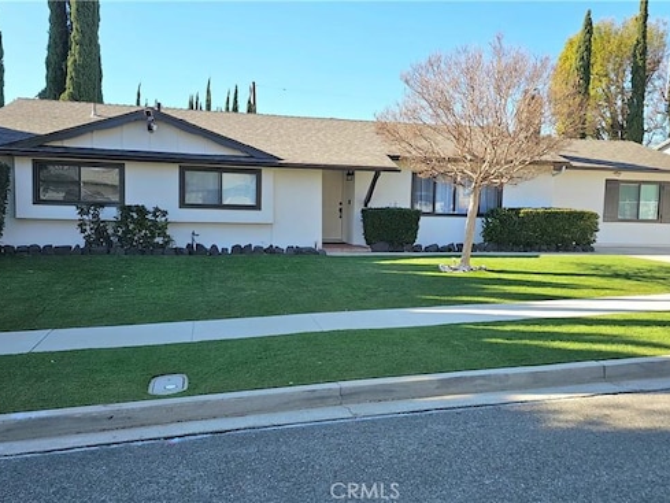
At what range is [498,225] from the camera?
17.3 meters

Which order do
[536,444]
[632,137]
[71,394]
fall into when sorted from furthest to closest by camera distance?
[632,137]
[71,394]
[536,444]

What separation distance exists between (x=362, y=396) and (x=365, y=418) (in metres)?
0.47

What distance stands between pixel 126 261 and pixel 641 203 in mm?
17818

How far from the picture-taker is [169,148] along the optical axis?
576 inches

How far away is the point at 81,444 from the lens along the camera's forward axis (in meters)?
4.55

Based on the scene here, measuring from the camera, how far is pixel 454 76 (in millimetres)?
11941

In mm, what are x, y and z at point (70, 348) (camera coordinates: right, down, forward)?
(-3140, 1157, 6831)

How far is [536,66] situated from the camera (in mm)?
11870

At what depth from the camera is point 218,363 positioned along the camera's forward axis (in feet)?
20.2

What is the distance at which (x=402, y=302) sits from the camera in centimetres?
954

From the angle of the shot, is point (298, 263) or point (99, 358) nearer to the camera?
point (99, 358)

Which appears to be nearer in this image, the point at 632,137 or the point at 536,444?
the point at 536,444

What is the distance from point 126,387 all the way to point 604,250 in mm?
17009

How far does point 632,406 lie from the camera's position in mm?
5182

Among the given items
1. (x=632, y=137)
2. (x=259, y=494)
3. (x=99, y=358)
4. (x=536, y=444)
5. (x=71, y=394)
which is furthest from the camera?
(x=632, y=137)

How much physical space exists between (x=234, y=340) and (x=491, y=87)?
25.7ft

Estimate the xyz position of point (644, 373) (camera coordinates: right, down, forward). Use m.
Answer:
(3.45, 1.36, 6.17)

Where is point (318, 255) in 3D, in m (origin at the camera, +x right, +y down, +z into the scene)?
(-0.43, 0.11, 14.93)

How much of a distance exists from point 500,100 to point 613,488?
9.51 metres

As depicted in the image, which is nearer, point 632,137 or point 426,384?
point 426,384

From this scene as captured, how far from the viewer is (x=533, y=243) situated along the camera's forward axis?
1751 centimetres

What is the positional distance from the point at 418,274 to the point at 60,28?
88.7 feet
